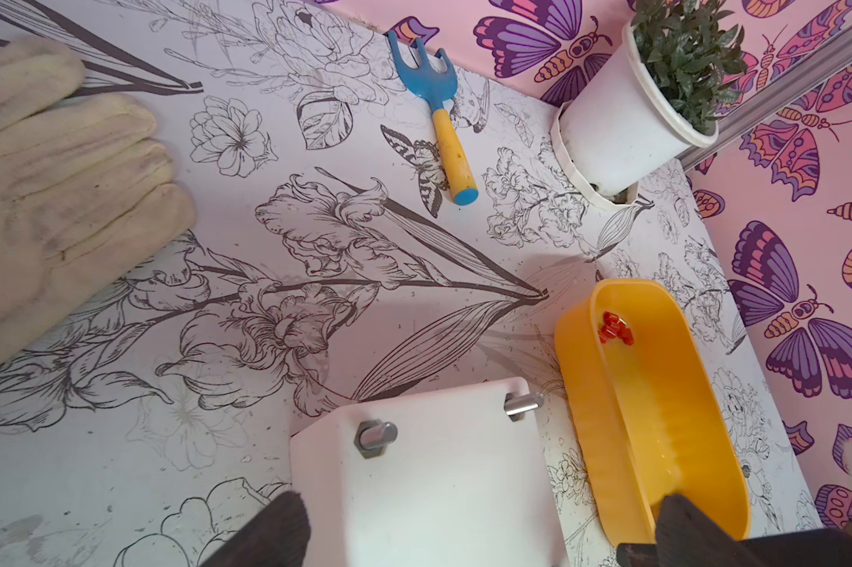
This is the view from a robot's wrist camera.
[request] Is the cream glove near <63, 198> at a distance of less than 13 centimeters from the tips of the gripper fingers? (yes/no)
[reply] no
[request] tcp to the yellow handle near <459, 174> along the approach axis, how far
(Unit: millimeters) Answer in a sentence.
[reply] Moving straight along its axis, the tool tip reaches the level of the yellow handle near <459, 174> after 325 millimeters.
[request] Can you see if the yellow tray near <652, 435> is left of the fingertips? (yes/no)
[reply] no
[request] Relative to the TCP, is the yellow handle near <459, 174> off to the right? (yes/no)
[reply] no
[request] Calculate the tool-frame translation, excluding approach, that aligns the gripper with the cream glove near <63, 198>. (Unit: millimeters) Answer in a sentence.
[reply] The in-plane displacement from the gripper axis to the cream glove near <63, 198> amounts to 230 millimeters left and 36 millimeters up.
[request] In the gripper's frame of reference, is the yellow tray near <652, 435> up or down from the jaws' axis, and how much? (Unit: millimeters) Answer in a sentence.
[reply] In gripper coordinates, the vertical correction needed to align with the yellow tray near <652, 435> is 243 millimeters down.
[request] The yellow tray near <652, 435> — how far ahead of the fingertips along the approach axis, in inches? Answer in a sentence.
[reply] The axial distance from the jaws to the yellow tray near <652, 435> is 10.4 inches.
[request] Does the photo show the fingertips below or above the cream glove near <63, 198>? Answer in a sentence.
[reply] The fingertips appear below the cream glove near <63, 198> in the photo.
